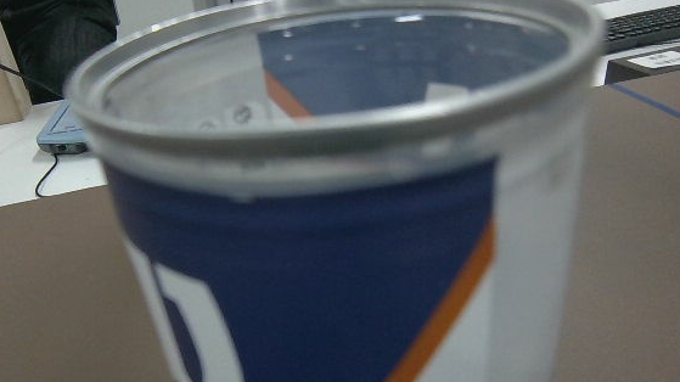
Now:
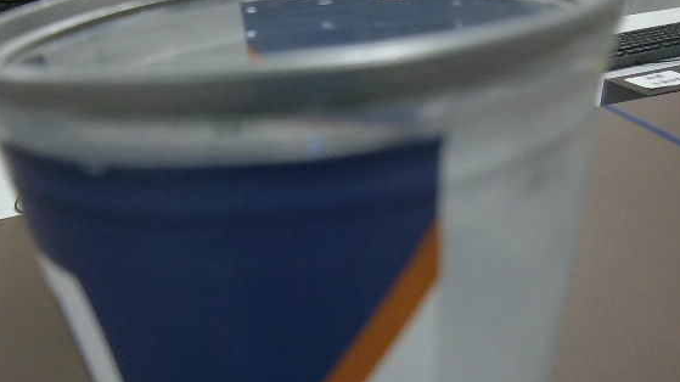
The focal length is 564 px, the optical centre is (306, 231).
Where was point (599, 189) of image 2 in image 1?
[607, 162]
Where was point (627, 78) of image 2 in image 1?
[630, 59]
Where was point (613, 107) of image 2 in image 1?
[618, 85]
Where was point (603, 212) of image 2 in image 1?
[612, 183]
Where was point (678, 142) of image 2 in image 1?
out of view
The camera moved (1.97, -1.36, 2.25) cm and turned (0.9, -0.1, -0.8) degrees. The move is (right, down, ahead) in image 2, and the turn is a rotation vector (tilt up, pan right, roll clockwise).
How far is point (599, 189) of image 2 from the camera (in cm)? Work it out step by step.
Same point in image 1: (607, 162)
Lens distortion: small
With the camera's turn undone = (607, 162) rotated by (-0.9, 0.1, 0.8) degrees = (609, 175)
Shift in y = 175 - 189 = -14 px
Pixels from centre = 175 - 231 = -56 px
Depth = (focal length × move down - pixels from centre × move ahead) / shift = (564 × (-1.36) - (-56) × 2.25) / (-14) = (-767.04 - (-126)) / (-14) = -641.04 / (-14) = 45.8 cm
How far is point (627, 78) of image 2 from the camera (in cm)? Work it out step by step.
Same point in image 1: (630, 59)
Lens distortion: small
With the camera's turn undone = (630, 59) rotated by (-0.9, 0.1, 0.8) degrees = (632, 73)
Shift in x = 632 - 627 = 5 px, too small to triangulate
Depth by eye ≈ 76.4 cm
